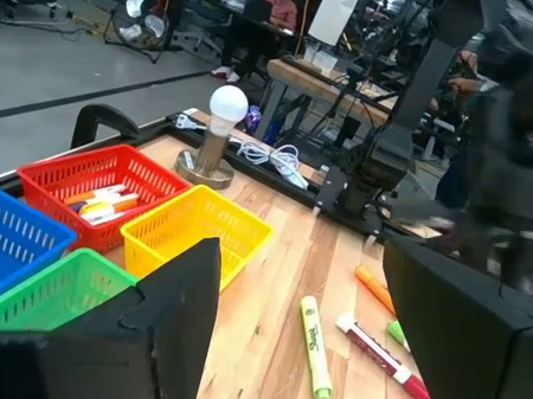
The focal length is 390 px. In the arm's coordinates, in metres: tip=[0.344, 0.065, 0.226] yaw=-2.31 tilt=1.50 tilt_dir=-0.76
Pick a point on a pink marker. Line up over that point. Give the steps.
Pink marker: pixel (348, 327)
Going straight down, the gripper lands: below the picture
Error right in the picture ≈ 0.161 m
Error up in the picture ≈ 0.246 m
Picture right, in the arm's axes = (cos(yaw), sin(yaw)) = (cos(-2.31), sin(-2.31)) = (-0.674, -0.739)
Picture up, in the arm's axes = (-sin(yaw), cos(yaw)) = (0.739, -0.674)
Move = error right × picture right + error up × picture up = 0.161 × (-0.674, -0.739) + 0.246 × (0.739, -0.674) = (0.073, -0.285) m
Target = tip + move = (0.344, 0.065) + (0.073, -0.285) = (0.417, -0.220) m
Distance to move = √(0.073² + (-0.285)²) = 0.294 m
Lined up to begin with (within 0.02 m)? 0.294 ≥ 0.02, so no
